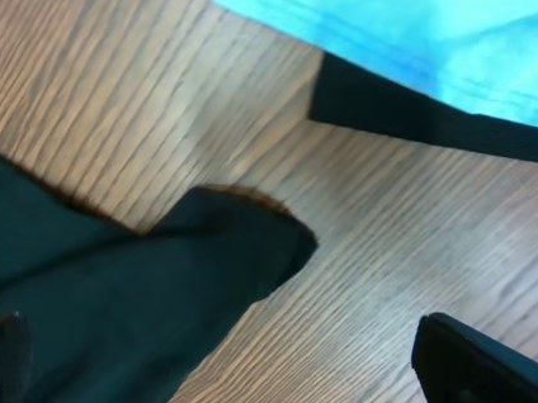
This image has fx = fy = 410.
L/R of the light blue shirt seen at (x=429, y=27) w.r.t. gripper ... right
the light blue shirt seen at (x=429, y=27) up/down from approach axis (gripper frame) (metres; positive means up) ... 0.058
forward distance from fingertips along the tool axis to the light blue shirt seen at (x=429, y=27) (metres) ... 0.143
